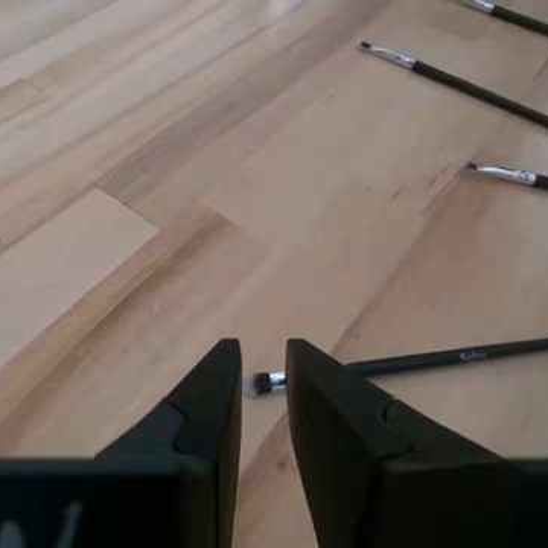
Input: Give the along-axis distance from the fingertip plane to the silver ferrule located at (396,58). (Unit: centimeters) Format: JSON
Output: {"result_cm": 24.9}
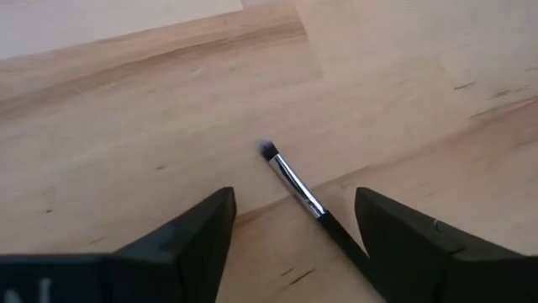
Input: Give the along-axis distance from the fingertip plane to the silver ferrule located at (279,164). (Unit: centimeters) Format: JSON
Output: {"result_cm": 0.9}
